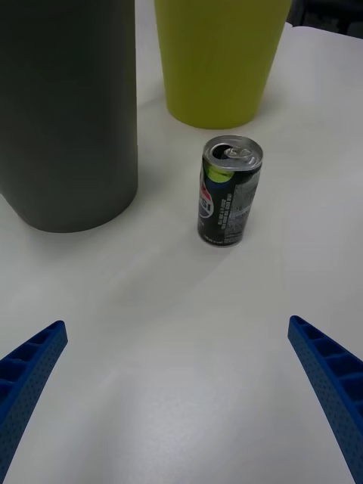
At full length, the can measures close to 4 inches.
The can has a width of 2 inches.
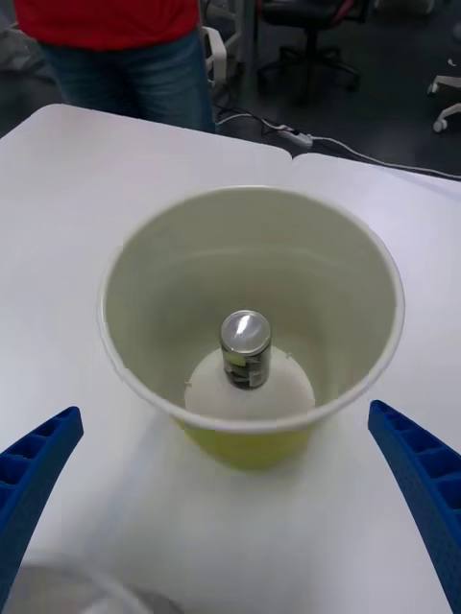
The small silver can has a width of 2 inches.
